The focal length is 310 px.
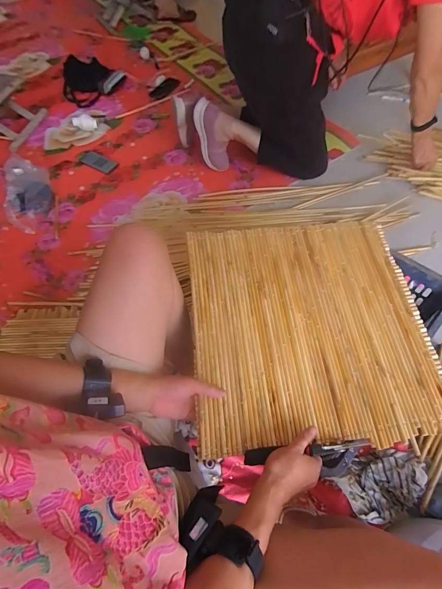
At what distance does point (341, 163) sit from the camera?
4.387 ft

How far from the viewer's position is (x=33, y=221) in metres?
1.265

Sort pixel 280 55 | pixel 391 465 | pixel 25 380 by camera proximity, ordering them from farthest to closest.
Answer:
pixel 280 55 > pixel 391 465 > pixel 25 380

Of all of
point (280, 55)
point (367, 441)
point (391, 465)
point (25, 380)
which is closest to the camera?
point (25, 380)

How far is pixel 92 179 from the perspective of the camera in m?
1.382

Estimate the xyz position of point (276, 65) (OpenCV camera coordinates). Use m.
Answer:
(0.158, -0.600, 0.946)

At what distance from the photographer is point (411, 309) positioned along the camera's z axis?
1.928ft

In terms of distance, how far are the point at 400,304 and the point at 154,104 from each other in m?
1.570

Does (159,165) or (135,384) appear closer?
(135,384)

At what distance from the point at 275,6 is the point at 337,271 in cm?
62.5

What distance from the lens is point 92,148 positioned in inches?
58.98

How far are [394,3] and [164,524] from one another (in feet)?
3.875

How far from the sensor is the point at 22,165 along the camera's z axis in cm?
137.3

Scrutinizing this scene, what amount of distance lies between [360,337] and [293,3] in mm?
757

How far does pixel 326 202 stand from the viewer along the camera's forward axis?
4.019 feet

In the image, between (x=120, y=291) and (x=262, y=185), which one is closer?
(x=120, y=291)

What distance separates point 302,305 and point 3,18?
8.659 ft

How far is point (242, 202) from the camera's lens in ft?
4.102

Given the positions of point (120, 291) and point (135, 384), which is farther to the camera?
point (120, 291)

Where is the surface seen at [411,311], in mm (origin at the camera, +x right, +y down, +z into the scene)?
(381, 40, 586)

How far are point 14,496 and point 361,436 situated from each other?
0.455m

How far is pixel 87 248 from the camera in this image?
1.192 meters

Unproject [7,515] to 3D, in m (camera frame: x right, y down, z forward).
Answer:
(-0.147, 0.155, 0.199)
